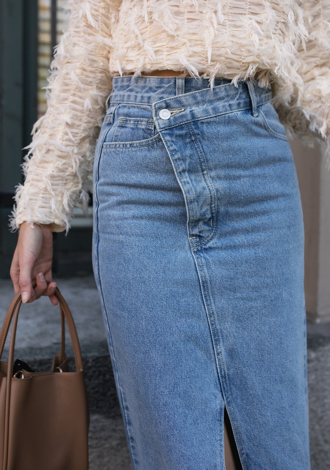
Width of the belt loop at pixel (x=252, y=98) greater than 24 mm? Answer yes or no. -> No.
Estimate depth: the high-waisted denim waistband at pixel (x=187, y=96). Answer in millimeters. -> 928 mm.
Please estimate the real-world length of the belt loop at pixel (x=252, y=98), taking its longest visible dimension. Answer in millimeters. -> 63 mm.
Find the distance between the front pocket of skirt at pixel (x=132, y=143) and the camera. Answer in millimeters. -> 946 mm.
